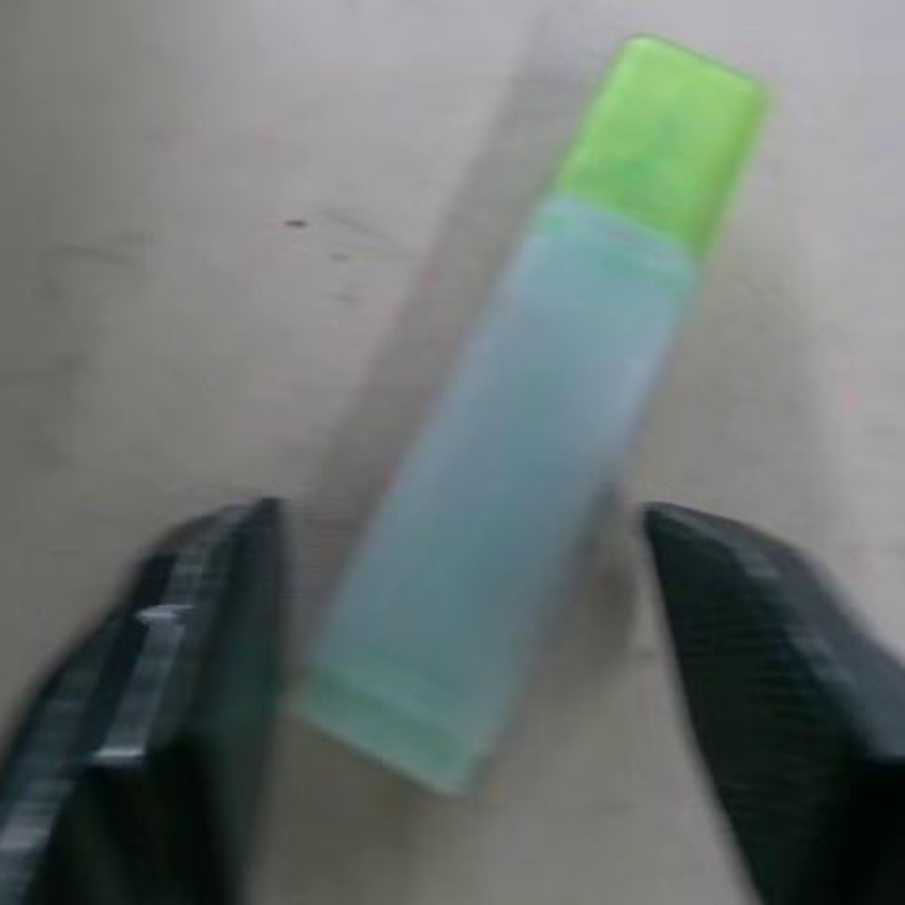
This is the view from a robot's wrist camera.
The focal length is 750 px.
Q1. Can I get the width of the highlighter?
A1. ~2.5cm

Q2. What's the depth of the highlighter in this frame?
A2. ~9.8cm

